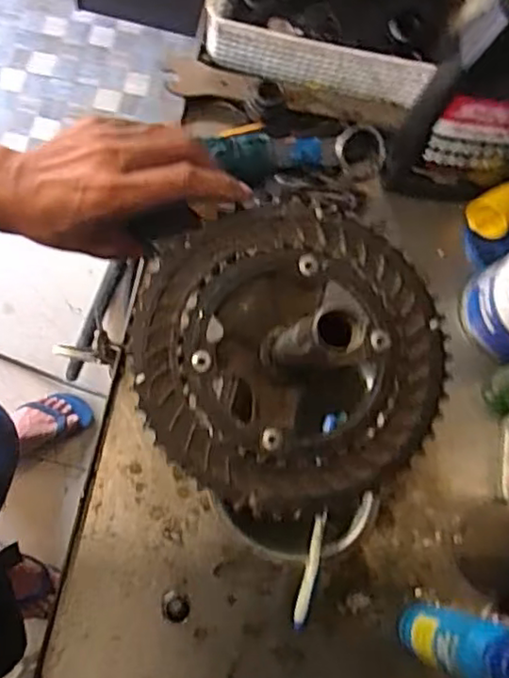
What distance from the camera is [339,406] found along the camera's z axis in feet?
1.327

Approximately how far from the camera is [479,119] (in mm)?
586

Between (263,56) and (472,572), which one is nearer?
(472,572)

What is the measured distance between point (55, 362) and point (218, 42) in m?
0.937

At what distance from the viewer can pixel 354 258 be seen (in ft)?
1.374

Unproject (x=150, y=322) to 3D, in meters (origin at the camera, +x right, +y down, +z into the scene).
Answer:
(-0.069, -0.011, 0.399)

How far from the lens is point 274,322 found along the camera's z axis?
1.348ft

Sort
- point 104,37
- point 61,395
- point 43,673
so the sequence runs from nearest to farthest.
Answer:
point 43,673 < point 61,395 < point 104,37

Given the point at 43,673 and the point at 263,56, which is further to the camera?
the point at 263,56

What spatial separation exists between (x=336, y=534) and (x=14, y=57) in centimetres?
157.8

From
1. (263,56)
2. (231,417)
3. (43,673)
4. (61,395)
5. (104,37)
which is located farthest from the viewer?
(104,37)

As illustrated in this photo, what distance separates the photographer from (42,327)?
1432mm

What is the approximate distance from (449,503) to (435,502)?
14 mm

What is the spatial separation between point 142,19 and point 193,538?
99.5cm

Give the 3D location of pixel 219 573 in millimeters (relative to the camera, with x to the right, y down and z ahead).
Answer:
(-35, 207, 566)

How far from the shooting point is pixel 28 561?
1.247 metres

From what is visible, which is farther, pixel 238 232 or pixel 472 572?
pixel 472 572

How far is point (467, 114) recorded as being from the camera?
582mm

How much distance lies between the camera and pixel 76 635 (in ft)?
1.724

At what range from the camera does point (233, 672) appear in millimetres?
543

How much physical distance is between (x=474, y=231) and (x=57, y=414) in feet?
3.217

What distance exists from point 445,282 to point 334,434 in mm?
349

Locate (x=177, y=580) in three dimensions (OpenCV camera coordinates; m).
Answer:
(-0.071, 0.211, 0.553)
